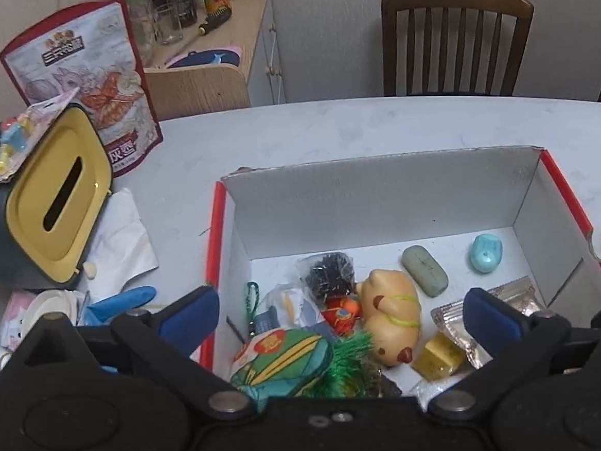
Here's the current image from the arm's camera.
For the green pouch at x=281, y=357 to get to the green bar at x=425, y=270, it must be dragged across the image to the right.
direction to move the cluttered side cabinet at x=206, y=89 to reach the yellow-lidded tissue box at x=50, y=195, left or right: left
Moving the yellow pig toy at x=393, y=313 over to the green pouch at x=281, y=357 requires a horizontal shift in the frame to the left.
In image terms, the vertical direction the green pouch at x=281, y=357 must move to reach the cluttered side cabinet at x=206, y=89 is up.
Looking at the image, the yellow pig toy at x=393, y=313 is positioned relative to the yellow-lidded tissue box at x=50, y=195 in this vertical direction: down.
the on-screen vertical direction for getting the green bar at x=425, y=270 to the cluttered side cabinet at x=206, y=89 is up
